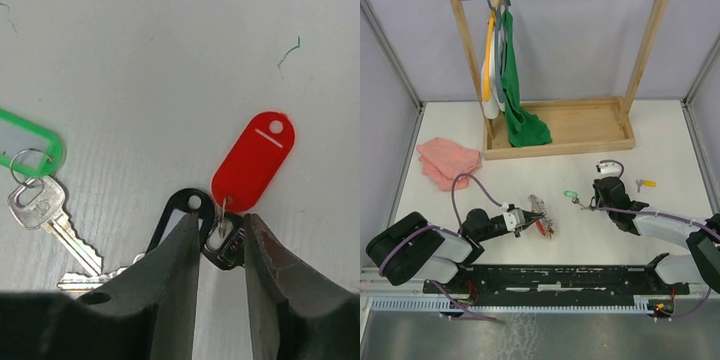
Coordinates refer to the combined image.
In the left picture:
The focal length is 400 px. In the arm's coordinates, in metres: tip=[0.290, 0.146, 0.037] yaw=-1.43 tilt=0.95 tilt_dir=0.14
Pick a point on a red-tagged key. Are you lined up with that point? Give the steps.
Red-tagged key: pixel (253, 160)
Where the gripper would land, going straight down: (222, 218)
Error right in the picture ≈ 0.014 m
Error up in the picture ≈ 0.025 m
Picture right, in the arm's axes = (cos(yaw), sin(yaw)) = (cos(-1.43), sin(-1.43)) = (0.140, -0.990)
Picture up, in the arm's axes = (-sin(yaw), cos(yaw)) = (0.990, 0.140)
Move = error right × picture right + error up × picture up = 0.014 × (0.140, -0.990) + 0.025 × (0.990, 0.140) = (0.027, -0.010) m
Target = tip + move = (0.290, 0.146) + (0.027, -0.010) = (0.317, 0.136) m
Length of the move = √(0.027² + (-0.010)²) = 0.029 m
Lined up (within 0.02 m)? 0.029 ≥ 0.02, so no
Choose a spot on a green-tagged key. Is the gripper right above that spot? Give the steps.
Green-tagged key: pixel (7, 138)
Where the gripper would land, going straight down: (222, 218)
Error right in the picture ≈ -0.095 m
Error up in the picture ≈ 0.035 m
Picture right, in the arm's axes = (cos(yaw), sin(yaw)) = (cos(-1.43), sin(-1.43)) = (0.140, -0.990)
Picture up, in the arm's axes = (-sin(yaw), cos(yaw)) = (0.990, 0.140)
Move = error right × picture right + error up × picture up = -0.095 × (0.140, -0.990) + 0.035 × (0.990, 0.140) = (0.021, 0.099) m
Target = tip + move = (0.290, 0.146) + (0.021, 0.099) = (0.311, 0.245) m
Length of the move = √(0.021² + 0.099²) = 0.101 m
Lined up (within 0.02 m)? 0.101 ≥ 0.02, so no
